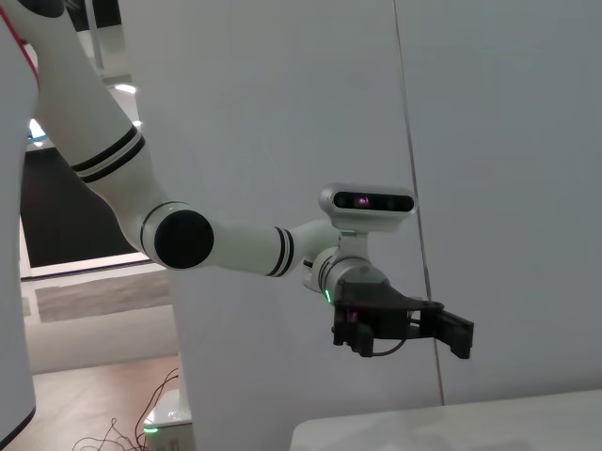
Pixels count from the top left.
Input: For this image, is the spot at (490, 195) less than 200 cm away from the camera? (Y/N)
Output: Y.
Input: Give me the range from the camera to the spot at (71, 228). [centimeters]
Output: 442.9 cm.
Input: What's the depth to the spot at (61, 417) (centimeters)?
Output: 302.2 cm.
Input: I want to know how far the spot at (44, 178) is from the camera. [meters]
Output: 4.394 m.
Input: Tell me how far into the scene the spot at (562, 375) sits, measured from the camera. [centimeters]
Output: 84.6 cm.
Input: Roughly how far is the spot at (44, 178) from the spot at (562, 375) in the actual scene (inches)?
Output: 169.9 in.
